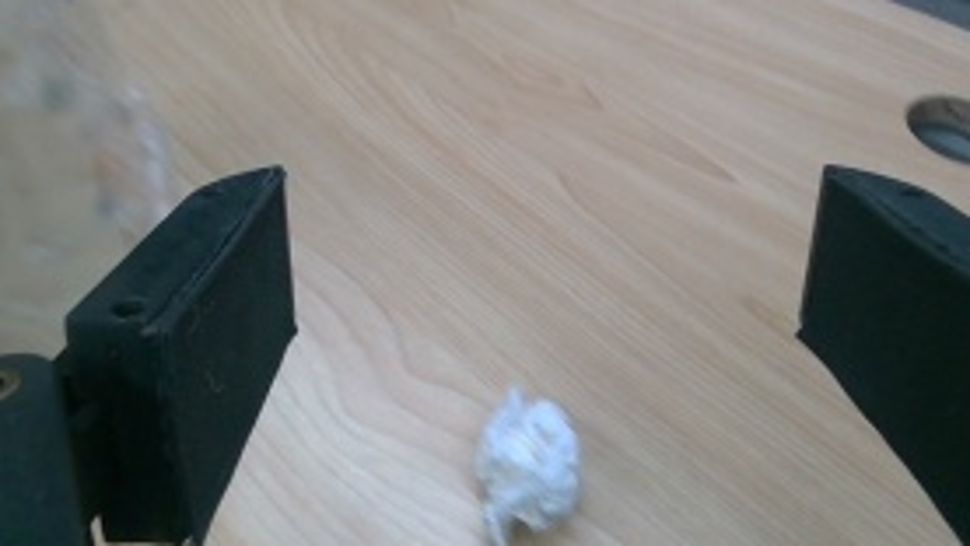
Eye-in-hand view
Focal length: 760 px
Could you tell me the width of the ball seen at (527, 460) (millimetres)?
30 mm.

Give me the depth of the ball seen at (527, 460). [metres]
0.218 m.

